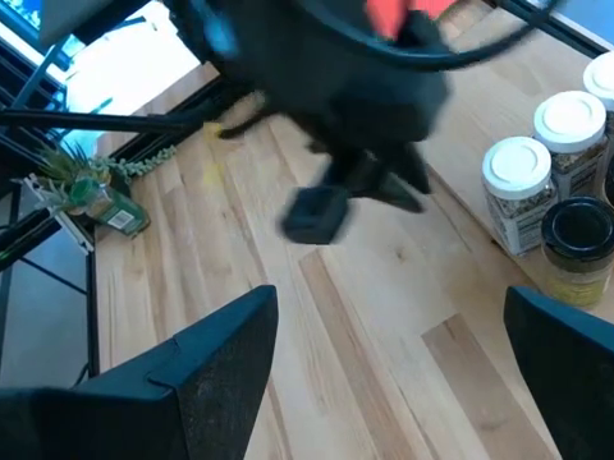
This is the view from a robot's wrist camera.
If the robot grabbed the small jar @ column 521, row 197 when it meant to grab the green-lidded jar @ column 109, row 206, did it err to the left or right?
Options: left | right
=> right
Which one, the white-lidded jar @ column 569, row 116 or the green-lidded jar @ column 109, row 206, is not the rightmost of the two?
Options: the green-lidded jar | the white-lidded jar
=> the green-lidded jar
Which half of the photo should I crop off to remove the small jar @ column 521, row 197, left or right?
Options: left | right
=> right
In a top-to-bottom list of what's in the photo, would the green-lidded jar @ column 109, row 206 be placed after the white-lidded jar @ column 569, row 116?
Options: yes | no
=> yes
